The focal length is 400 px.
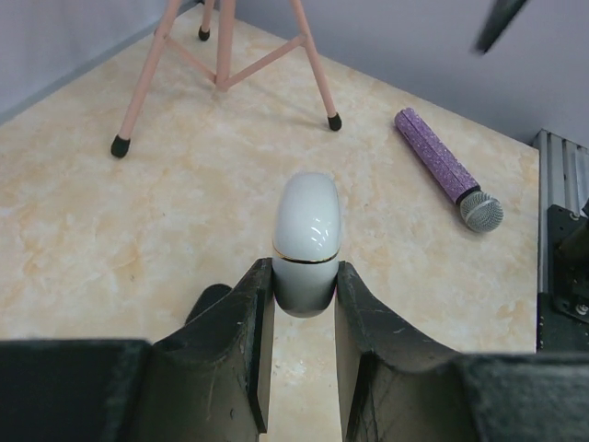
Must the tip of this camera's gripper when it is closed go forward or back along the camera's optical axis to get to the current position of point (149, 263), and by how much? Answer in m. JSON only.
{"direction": "forward", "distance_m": 0.276}

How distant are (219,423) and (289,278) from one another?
2.59 inches

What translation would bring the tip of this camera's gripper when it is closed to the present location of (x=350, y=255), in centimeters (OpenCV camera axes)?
(6.5, 2.3, 33.4)

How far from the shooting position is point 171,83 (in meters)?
0.61

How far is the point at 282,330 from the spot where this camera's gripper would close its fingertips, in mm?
276

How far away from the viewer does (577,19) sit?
606mm

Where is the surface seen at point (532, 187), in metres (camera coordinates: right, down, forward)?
(0.388, -0.055, 0.637)

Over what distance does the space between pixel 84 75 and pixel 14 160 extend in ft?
0.60

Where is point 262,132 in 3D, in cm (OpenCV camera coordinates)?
(-4.7, -13.1, 59.0)

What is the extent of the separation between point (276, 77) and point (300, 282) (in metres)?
0.62

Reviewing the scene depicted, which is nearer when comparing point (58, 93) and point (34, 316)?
point (34, 316)

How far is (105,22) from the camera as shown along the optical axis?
0.64 metres

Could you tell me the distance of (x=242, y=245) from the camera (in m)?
0.46

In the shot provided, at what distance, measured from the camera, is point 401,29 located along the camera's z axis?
0.72 metres

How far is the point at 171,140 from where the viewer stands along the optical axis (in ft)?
1.78

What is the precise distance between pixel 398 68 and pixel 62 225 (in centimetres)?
64.3

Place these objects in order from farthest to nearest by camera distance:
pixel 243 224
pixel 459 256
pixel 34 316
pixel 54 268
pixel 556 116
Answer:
pixel 556 116
pixel 459 256
pixel 243 224
pixel 54 268
pixel 34 316

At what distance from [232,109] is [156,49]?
17.0 cm

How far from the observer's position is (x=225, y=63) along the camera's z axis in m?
0.56

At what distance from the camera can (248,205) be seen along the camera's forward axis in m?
0.50

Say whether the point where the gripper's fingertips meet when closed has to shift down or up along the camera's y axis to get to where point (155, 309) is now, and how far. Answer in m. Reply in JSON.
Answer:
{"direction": "down", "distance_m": 0.069}

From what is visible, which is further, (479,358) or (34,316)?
(34,316)

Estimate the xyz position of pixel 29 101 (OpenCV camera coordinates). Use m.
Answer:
(-0.367, -0.165, 0.554)

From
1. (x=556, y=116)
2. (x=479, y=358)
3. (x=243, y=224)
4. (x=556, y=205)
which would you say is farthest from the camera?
(x=556, y=116)

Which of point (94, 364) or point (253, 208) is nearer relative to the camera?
point (94, 364)

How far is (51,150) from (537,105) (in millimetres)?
792

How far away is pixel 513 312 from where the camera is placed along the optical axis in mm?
478
